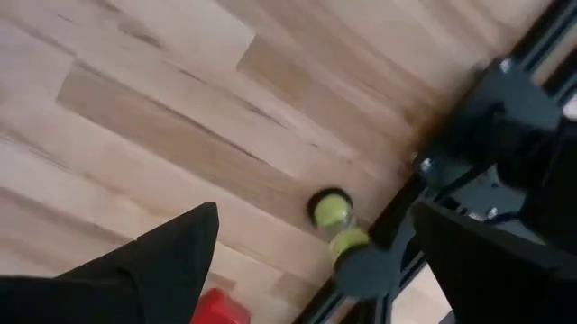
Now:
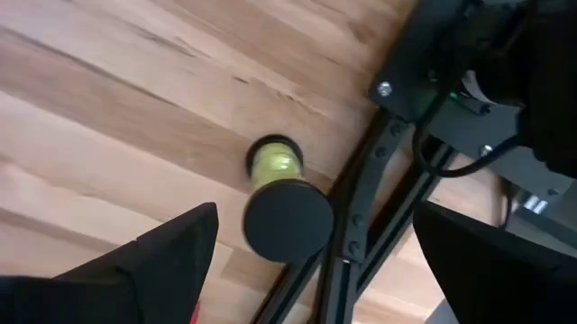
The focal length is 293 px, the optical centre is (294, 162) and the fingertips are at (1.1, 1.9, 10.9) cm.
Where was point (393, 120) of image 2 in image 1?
[428, 187]
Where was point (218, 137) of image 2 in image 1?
[289, 186]
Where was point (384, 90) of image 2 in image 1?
[425, 165]
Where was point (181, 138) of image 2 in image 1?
[259, 185]
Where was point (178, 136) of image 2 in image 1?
[258, 183]
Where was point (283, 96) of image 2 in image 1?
[344, 160]
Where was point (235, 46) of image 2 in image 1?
[316, 121]
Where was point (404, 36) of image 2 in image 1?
[444, 128]
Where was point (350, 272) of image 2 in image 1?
[387, 302]
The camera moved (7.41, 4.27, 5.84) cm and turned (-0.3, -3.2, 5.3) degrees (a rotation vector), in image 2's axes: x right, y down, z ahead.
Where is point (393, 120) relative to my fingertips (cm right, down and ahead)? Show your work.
Same point in image 1: (428, 187)
Lens distortion: small
With the camera's turn undone = (428, 187) rotated by (0.3, 3.2, -5.3) degrees = (450, 173)
Parallax in x = 450 - 393 = 57 px
Pixels from centre = 450 - 294 = 156 px
Depth = (focal length * move right - pixels from centre * move ahead) / parallax = (293 * 7.41 - 156 * 5.84) / 57 = (2171.13 - 911.04) / 57 = 1260.09 / 57 = 22.1 cm
Right of the camera = (x - centre x) * depth / focal length = (393 - 294) * 22.1 / 293 = 7.5 cm
Down from the camera = (y - centre y) * depth / focal length = (120 - 162) * 22.1 / 293 = -3.2 cm
From the fingertips = (right, down, depth) - fingertips = (7.5, -3.2, 22.1) - (1.1, 1.9, 10.9) = (6.4, -5.1, 11.2) cm
Would the fingertips close on that exact spot? no
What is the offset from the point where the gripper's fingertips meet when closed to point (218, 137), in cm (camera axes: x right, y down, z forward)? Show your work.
Same point in image 1: (289, 186)
Lens distortion: small
With the camera's turn undone = (289, 186) rotated by (0.3, 3.2, -5.3) degrees = (308, 184)
Parallax in x = 308 - 218 = 90 px
Pixels from centre = 308 - 294 = 14 px
Depth = (focal length * move right - pixels from centre * move ahead) / parallax = (293 * 7.41 - 14 * 5.84) / 90 = (2171.13 - 81.76) / 90 = 2089.37 / 90 = 23.2 cm
Right of the camera = (x - centre x) * depth / focal length = (218 - 294) * 23.2 / 293 = -6.0 cm
Down from the camera = (y - centre y) * depth / focal length = (137 - 162) * 23.2 / 293 = -2.0 cm
From the fingertips = (right, down, depth) - fingertips = (-6.0, -2.0, 23.2) - (1.1, 1.9, 10.9) = (-7.1, -3.9, 12.3) cm
Would the fingertips close on that exact spot? no
